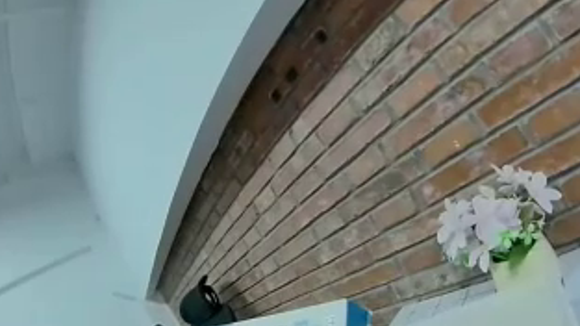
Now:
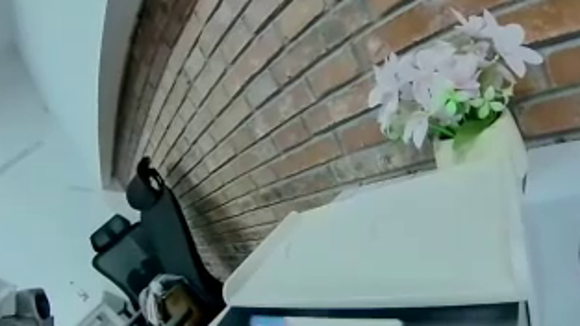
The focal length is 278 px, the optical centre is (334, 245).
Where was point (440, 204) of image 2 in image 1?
[517, 313]
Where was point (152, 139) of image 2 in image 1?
[210, 260]
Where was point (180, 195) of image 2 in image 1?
[235, 310]
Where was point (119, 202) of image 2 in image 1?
[162, 314]
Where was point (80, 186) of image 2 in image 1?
[124, 293]
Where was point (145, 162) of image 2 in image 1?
[203, 279]
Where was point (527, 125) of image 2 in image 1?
[554, 237]
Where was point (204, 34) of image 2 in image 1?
[277, 177]
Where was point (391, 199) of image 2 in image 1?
[477, 313]
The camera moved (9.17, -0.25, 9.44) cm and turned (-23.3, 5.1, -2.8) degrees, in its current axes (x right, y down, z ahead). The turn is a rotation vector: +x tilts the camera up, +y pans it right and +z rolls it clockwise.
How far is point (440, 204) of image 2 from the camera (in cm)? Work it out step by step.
In image 1: (517, 313)
Lens distortion: too large to triangulate
Depth ≈ 18.9 cm
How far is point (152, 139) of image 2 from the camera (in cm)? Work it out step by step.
In image 1: (210, 260)
Lens distortion: too large to triangulate
Depth ≈ 105.8 cm
